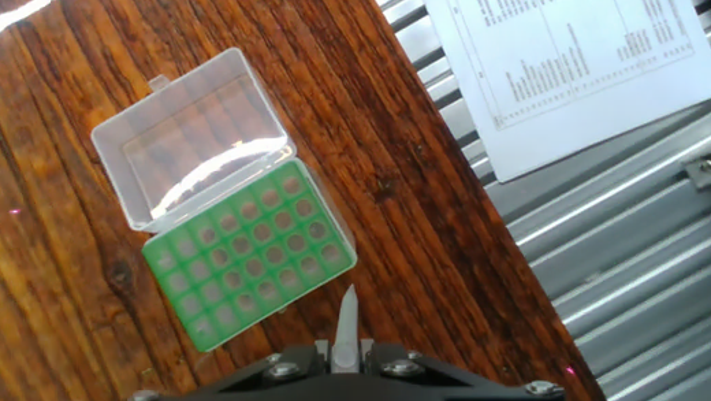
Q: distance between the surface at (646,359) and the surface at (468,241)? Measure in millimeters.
About 187 millimeters apart.
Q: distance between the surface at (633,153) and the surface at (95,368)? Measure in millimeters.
About 518 millimeters apart.
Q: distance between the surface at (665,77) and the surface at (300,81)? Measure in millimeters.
About 320 millimeters apart.
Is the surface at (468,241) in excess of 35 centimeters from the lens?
yes
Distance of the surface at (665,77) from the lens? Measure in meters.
Around 0.538 meters.
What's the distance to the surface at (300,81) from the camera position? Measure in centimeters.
Depth: 55.1 centimeters.
